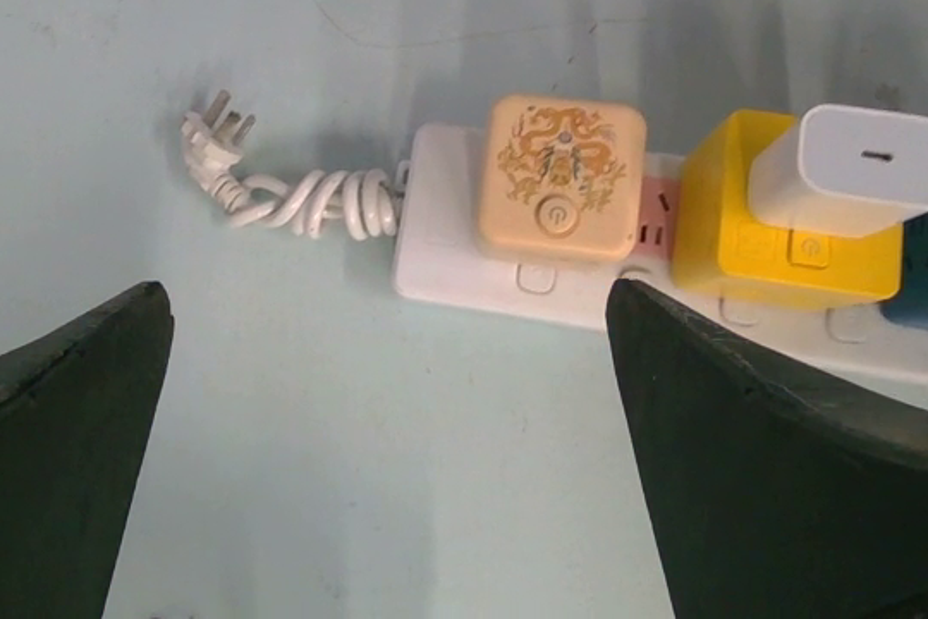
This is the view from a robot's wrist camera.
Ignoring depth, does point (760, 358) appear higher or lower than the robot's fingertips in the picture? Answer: Lower.
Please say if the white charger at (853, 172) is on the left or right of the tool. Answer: right
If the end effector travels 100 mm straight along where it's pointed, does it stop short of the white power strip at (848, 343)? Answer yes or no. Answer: No.
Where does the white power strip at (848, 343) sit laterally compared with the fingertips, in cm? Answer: 18 right
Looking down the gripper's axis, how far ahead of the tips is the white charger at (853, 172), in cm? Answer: 6
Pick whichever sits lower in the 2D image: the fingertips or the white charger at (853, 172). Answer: The fingertips.
